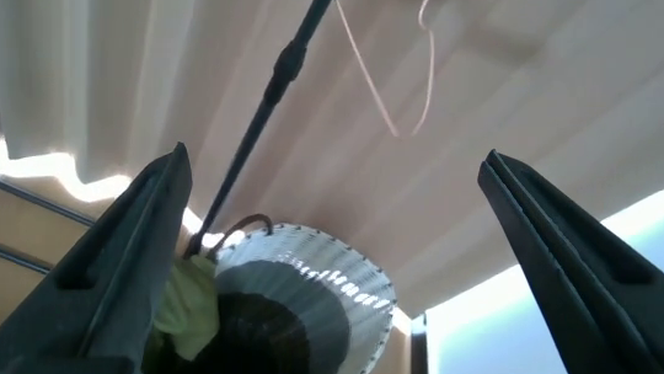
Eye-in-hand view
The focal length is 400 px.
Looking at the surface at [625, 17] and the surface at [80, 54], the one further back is the surface at [80, 54].
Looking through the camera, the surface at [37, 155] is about 39.1 inches away.
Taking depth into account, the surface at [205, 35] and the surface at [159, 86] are 7.1 inches apart.
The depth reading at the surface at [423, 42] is 29.1 inches.
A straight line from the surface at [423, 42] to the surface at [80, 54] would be 27.0 inches long.
